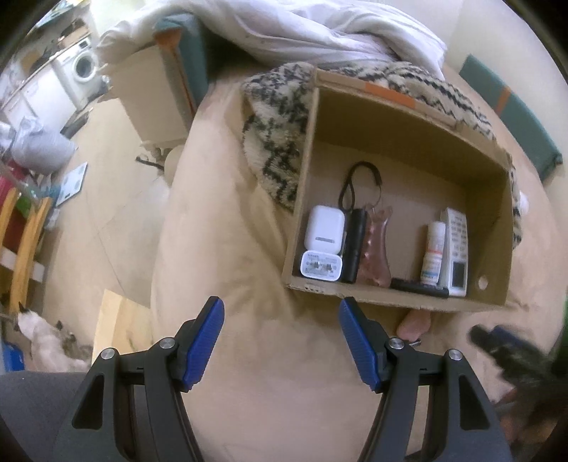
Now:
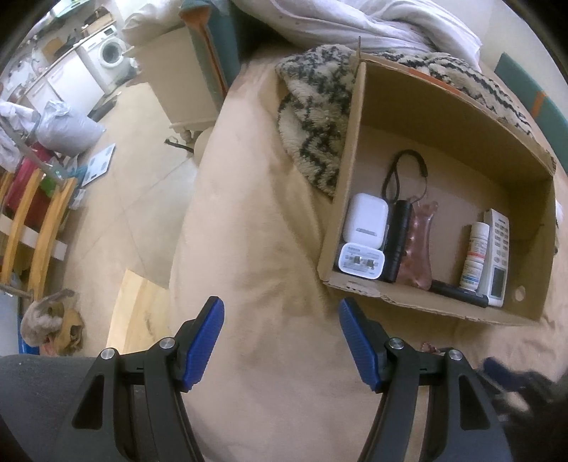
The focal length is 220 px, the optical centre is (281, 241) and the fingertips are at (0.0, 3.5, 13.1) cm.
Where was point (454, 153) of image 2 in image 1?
[408, 160]
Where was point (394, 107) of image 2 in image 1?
[347, 125]
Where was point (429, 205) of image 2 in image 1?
[383, 210]
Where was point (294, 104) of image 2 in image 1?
[257, 125]
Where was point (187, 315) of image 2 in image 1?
[171, 326]
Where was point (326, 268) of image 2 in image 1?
[286, 274]
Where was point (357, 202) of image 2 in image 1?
[315, 213]
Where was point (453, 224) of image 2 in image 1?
[409, 225]
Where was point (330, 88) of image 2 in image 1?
[290, 108]
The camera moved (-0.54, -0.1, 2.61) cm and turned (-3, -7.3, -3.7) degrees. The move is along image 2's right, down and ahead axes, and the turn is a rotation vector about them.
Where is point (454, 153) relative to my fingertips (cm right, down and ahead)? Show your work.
Match in image 1: (408, 160)
Lens distortion: too large to triangulate
Estimated depth ≈ 19.4 cm
Right of the camera ≈ 21.7 cm
Down from the camera ≈ -11.1 cm
Offset = (right, down, depth) − fingertips = (21.7, -11.1, 19.4) − (0.0, 3.5, 13.1) = (21.7, -14.6, 6.3) cm
Between the fingers? no
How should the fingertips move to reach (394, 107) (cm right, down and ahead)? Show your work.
Match in image 1: (347, 125)
Lens distortion: too large to triangulate
Estimated depth ≈ 17.0 cm
Right of the camera ≈ 11.5 cm
Down from the camera ≈ -13.6 cm
Offset = (right, down, depth) − fingertips = (11.5, -13.6, 17.0) − (0.0, 3.5, 13.1) = (11.5, -17.1, 3.9) cm
Between the fingers? no
